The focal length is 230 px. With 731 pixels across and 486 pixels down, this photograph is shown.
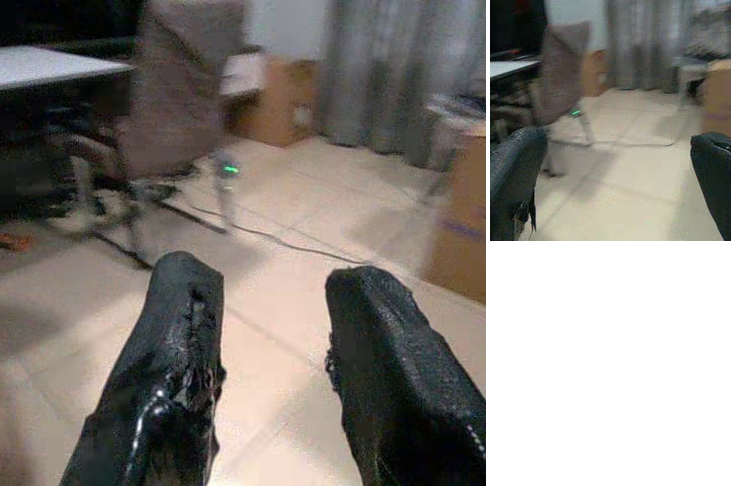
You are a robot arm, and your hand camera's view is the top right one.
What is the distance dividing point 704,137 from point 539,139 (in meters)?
0.064

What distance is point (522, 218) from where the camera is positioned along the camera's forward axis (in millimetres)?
75

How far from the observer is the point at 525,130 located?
8.7cm

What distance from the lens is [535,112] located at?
1.092 meters

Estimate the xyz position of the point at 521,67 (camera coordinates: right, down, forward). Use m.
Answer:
(-0.384, -0.229, 0.981)

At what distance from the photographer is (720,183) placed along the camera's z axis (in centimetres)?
8.0

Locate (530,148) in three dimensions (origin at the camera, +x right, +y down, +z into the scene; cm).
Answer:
(-2.8, 1.0, 8.0)

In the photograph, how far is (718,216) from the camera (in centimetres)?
8.7

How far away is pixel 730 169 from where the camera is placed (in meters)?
0.074

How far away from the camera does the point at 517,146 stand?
7.5 centimetres

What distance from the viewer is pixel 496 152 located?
0.071 meters

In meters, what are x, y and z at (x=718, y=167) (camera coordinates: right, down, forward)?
(0.036, 0.016, 0.079)

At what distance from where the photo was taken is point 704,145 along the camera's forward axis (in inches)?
3.44
